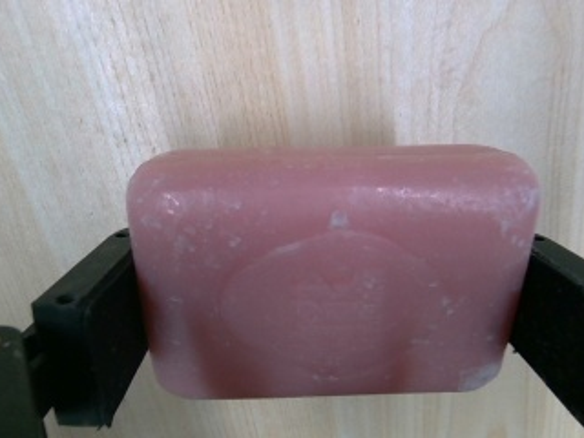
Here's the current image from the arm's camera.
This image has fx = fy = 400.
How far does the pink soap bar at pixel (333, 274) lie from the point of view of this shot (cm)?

Roughly 6.6 centimeters

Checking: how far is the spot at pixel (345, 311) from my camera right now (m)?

Roughly 0.069 meters

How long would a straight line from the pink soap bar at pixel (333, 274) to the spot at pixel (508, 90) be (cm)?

Roughly 8.9 centimeters

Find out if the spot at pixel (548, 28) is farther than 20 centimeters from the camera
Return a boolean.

False

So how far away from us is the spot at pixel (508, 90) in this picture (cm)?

Roughly 11.6 centimeters

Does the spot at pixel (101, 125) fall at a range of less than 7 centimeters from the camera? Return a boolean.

False

